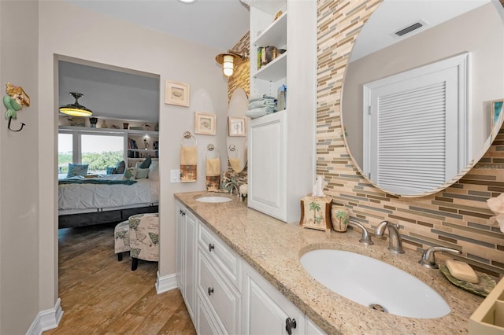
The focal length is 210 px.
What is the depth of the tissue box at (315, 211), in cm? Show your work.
Endpoints: (315, 196), (315, 229)
Real span ≈ 17.2 cm
Apparent span = 229 − 196 = 33 px
Depth = focal length × real span / apparent span = 210 × 17.2 / 33 = 109.5 cm
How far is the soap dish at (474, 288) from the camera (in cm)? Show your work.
Endpoints: (438, 267), (493, 288)
Real span ≈ 16.5 cm
Apparent span = √((493 − 438)² + (288 − 267)²) = 59 px
Depth = focal length × real span / apparent span = 210 × 16.5 / 59 = 58.7 cm
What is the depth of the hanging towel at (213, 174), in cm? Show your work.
Endpoints: (212, 158), (214, 191)
Real span ≈ 36.5 cm
Apparent span = √((214 − 212)² + (191 − 158)²) = 33 px
Depth = focal length × real span / apparent span = 210 × 36.5 / 33 = 232.3 cm
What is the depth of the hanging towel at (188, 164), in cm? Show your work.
Endpoints: (189, 146), (188, 182)
Real span ≈ 37.4 cm
Apparent span = √((189 − 188)² + (182 − 146)²) = 36 px
Depth = focal length × real span / apparent span = 210 × 37.4 / 36 = 218.2 cm
